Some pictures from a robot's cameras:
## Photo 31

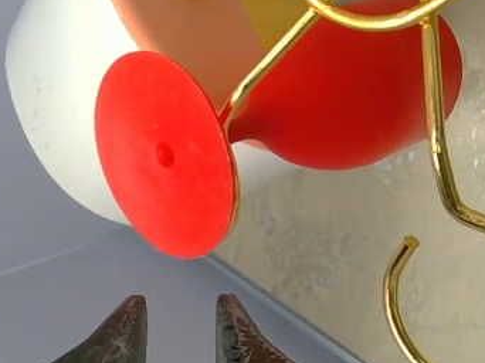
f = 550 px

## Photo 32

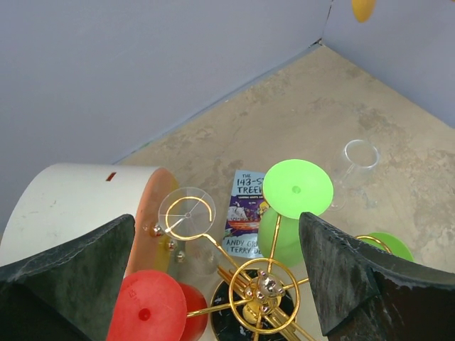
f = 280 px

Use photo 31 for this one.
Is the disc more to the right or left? left
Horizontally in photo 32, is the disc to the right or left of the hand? right
